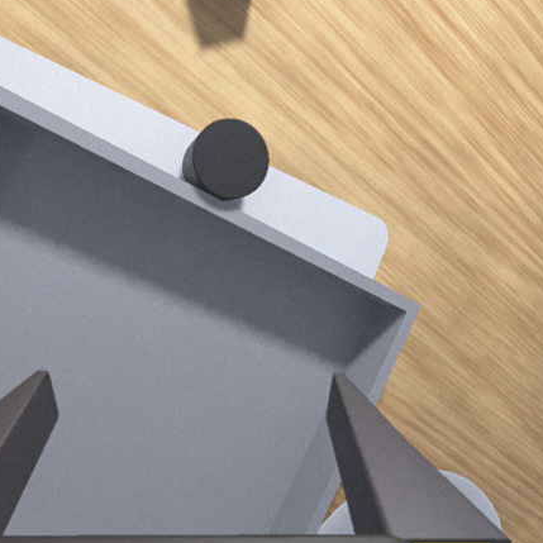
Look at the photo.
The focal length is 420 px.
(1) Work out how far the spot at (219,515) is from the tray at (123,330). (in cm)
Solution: 13.6 cm
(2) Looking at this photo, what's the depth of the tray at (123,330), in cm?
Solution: 23.3 cm
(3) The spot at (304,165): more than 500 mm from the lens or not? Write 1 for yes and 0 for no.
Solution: 0
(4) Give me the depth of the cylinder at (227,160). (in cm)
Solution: 20.5 cm
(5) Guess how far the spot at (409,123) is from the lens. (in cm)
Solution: 28.3 cm
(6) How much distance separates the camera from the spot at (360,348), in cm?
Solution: 28.0 cm
